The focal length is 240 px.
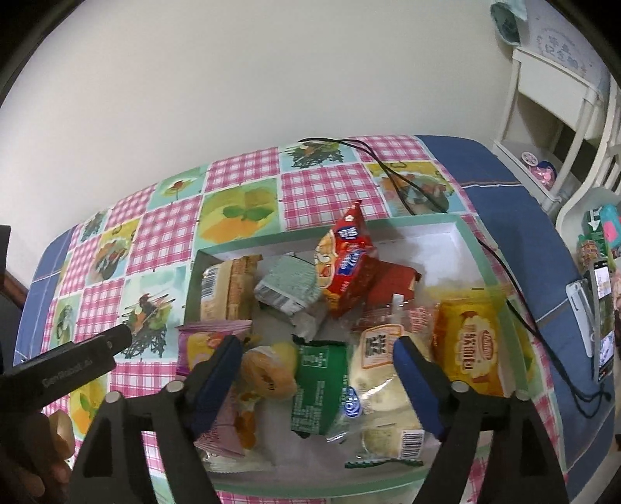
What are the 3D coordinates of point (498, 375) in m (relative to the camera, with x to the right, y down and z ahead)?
(0.125, 0.070, 0.116)

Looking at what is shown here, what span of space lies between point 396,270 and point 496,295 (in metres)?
0.093

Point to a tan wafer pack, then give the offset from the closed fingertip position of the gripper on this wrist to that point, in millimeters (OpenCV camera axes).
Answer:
(229, 289), offset (-74, -23, 67)

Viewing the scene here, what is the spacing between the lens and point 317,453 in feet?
0.497

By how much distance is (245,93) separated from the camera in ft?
0.979

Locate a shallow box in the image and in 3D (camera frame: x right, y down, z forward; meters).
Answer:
(471, 248), at (0.167, -0.026, 0.215)

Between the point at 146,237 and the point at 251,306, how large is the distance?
236 millimetres

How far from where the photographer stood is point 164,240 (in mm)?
289

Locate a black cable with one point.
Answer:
(510, 277)

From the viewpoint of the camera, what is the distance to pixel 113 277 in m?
0.269

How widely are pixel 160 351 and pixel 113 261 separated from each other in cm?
20.5

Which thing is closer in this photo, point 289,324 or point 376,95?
point 289,324

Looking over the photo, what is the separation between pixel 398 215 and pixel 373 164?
0.110m

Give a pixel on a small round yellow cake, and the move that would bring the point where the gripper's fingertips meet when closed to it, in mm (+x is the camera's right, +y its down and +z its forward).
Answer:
(267,370), offset (-35, 32, 28)

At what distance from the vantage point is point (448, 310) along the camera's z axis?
154 mm

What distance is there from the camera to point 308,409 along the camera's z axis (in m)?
0.150

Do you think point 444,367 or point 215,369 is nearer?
point 215,369

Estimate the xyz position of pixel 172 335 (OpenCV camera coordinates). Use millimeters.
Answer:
(-153, 67, 220)

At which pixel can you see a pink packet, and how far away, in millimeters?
(202, 344), 150 millimeters

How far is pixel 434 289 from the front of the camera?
21.5 centimetres

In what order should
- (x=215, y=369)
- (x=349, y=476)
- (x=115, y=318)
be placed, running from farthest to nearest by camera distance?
(x=115, y=318), (x=349, y=476), (x=215, y=369)

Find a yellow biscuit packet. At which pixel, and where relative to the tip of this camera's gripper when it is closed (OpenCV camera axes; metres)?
(467, 349), offset (0.101, 0.014, 0.001)

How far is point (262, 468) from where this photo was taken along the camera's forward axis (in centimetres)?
14.2
